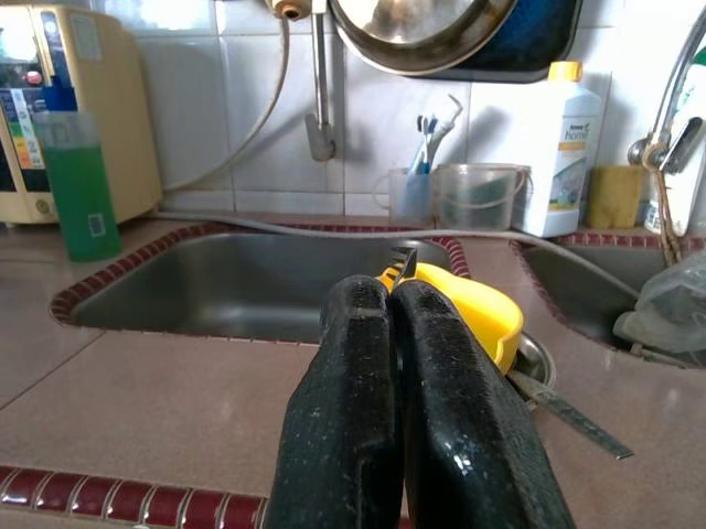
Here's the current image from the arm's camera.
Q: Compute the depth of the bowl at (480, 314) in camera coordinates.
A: About 30.4 cm
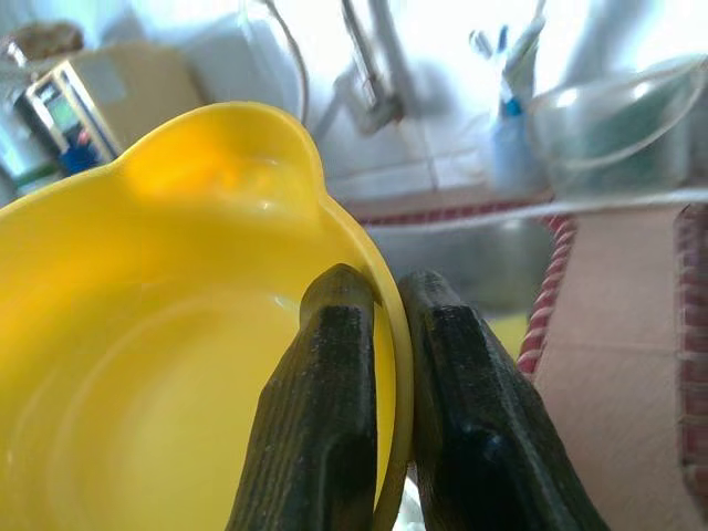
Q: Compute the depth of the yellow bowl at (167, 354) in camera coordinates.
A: About 14.4 cm
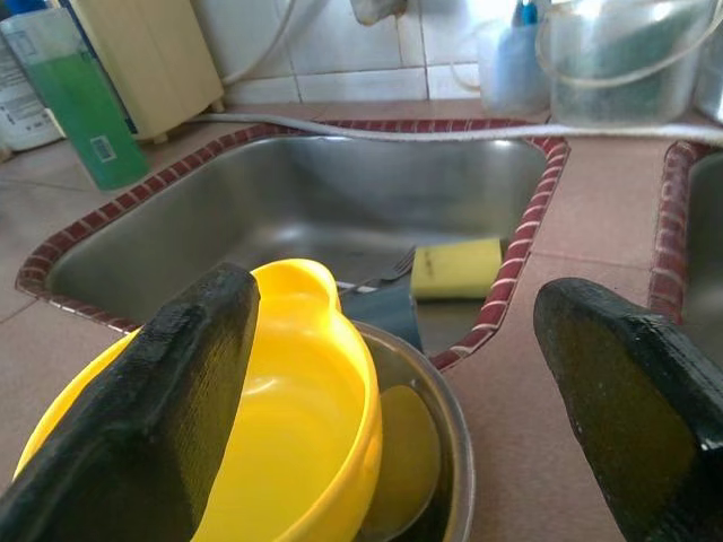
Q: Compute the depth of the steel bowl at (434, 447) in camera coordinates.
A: About 15.3 cm
